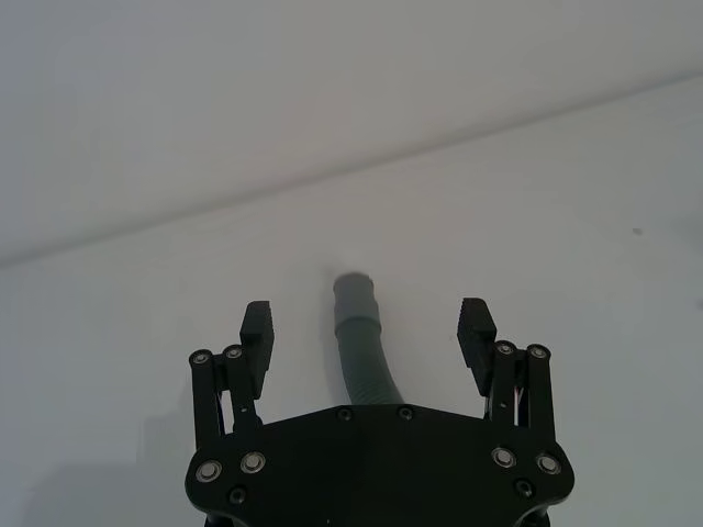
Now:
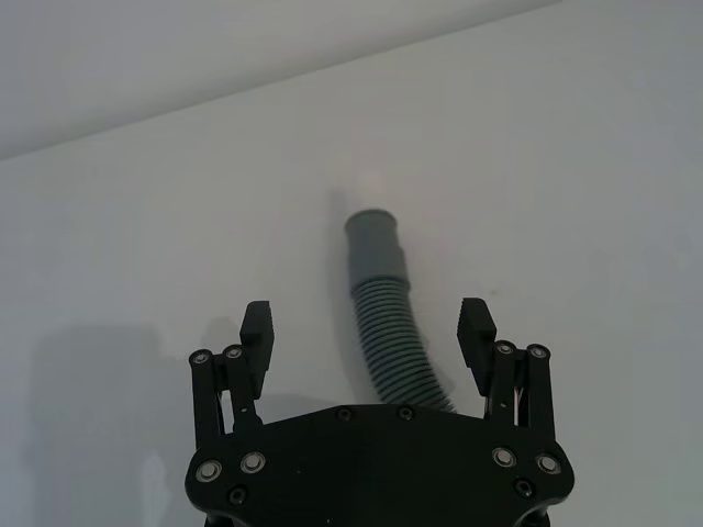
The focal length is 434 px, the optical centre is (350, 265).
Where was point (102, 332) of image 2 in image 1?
[147, 361]
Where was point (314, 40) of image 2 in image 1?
[317, 158]
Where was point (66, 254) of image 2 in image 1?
[124, 307]
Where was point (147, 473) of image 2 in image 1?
[173, 464]
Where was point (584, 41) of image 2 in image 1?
[524, 155]
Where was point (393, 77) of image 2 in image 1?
[376, 183]
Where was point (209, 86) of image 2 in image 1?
[237, 191]
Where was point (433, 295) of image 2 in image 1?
[398, 334]
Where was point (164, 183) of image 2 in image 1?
[200, 258]
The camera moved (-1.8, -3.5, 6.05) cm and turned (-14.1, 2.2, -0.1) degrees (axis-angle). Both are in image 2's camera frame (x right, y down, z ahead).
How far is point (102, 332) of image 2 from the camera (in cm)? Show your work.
Match in image 1: (147, 361)
Lens distortion: small
Corrected for the turn = (147, 361) rotated by (14.1, -2.2, 0.1) degrees = (131, 253)
Shift in y = 253 − 332 = -79 px
Pixels from centre = 253 − 265 = -12 px
Depth = (focal length × move down − pixels from centre × move ahead) ÷ shift = (434 × (-3.5) − (-12) × 6.05) ÷ (-79) = (-1519 − (-72.6)) ÷ (-79) = -1446.4 ÷ (-79) = 18.3 cm
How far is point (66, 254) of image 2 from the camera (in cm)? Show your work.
Match in image 1: (124, 307)
Lens distortion: small
Corrected for the turn = (124, 307) rotated by (14.1, -2.2, 0.1) degrees = (101, 199)
Shift in y = 199 − 254 = -55 px
Pixels from centre = 199 − 265 = -66 px
Depth = (focal length × move down − pixels from centre × move ahead) ÷ shift = (434 × (-3.5) − (-66) × 6.05) ÷ (-55) = (-1519 − (-399.3)) ÷ (-55) = -1119.7 ÷ (-55) = 20.4 cm
